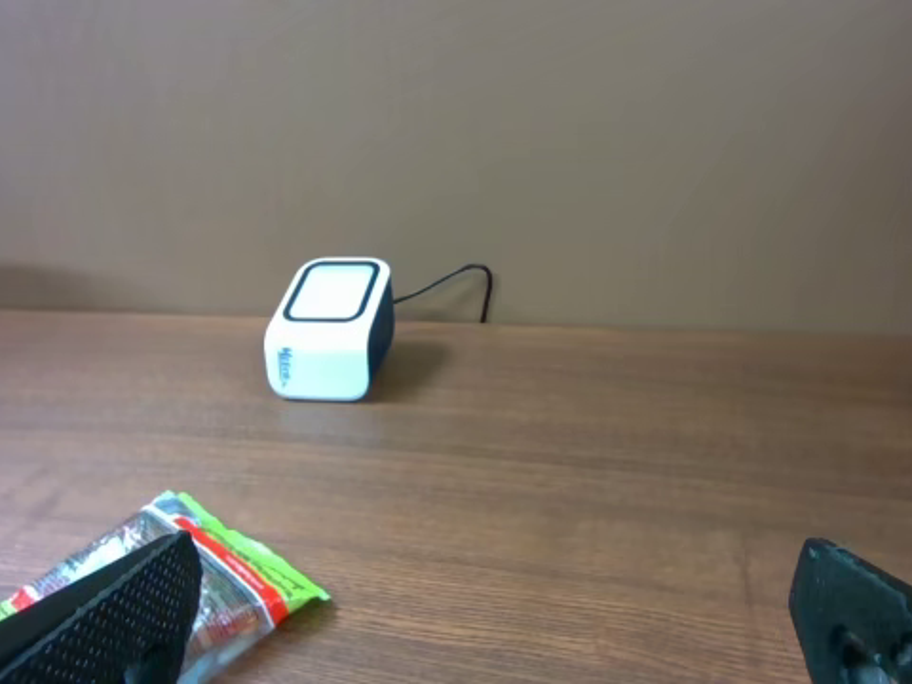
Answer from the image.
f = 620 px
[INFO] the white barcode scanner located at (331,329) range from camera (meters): 0.497
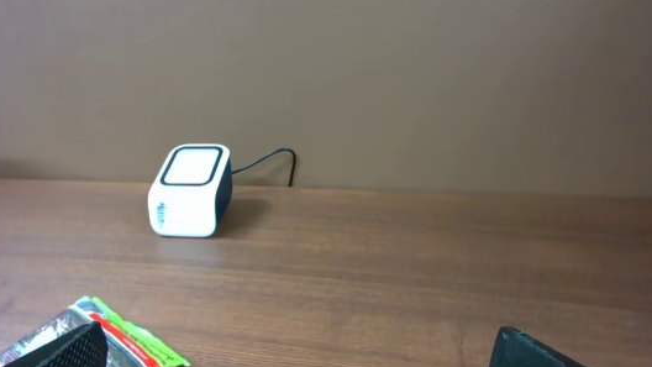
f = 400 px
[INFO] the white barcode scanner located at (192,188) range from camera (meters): 0.501
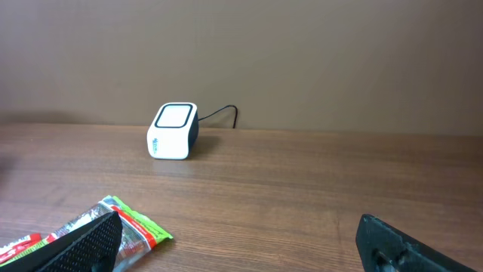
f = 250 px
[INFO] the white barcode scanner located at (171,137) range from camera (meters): 0.492
